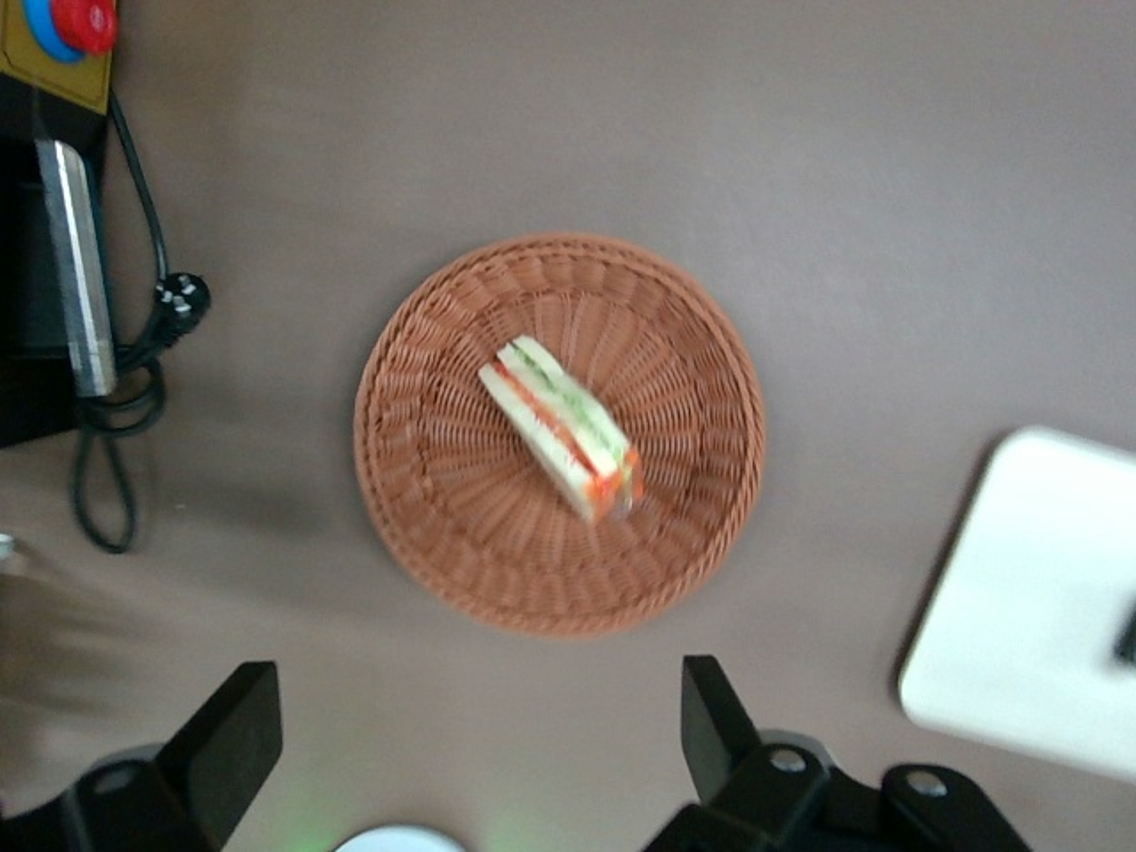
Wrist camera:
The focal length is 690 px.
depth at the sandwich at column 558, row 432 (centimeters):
44.1
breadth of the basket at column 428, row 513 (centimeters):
29.2
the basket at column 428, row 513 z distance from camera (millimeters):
528
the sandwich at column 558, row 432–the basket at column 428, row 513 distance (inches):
5.8
